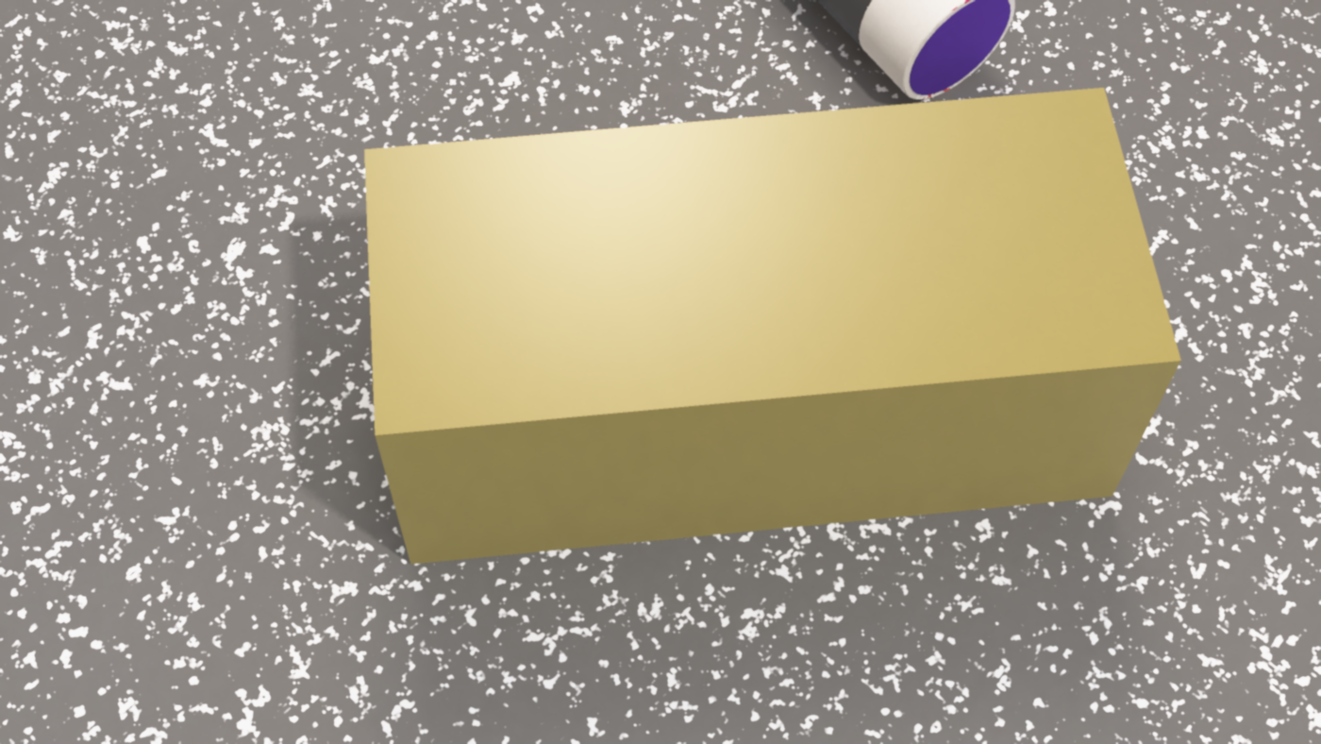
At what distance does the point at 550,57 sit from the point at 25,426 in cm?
11.8

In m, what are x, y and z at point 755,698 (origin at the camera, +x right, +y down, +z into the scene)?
(0.015, 0.051, 0.291)

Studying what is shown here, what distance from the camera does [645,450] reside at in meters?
0.275

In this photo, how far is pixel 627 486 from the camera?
28.5cm

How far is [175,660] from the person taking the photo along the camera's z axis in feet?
0.963

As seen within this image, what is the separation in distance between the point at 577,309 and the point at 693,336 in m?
0.018

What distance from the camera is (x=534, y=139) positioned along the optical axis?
0.287m

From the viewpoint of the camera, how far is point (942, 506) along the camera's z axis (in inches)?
11.99

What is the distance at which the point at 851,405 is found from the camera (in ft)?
0.885

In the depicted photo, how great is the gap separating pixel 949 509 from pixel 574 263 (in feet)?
0.255

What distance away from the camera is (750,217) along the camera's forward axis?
0.920 feet

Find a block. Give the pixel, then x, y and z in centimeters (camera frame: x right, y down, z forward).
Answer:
[759,323], at (1.4, -0.7, 27.1)

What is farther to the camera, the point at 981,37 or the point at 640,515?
the point at 981,37

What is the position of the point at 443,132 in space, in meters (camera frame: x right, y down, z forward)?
(-0.040, -0.044, 0.344)

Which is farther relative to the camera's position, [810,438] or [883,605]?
[883,605]

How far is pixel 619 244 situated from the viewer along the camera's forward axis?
278 mm

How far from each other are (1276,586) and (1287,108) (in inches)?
3.88
